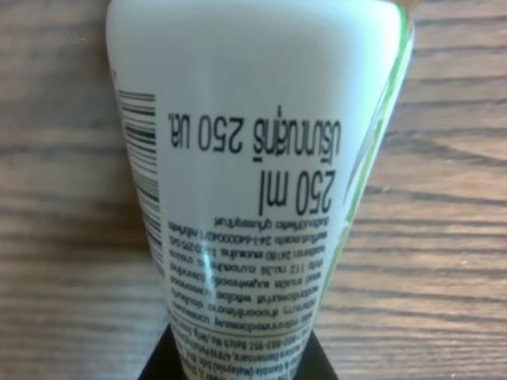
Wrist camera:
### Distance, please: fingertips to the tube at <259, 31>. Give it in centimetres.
about 6 cm

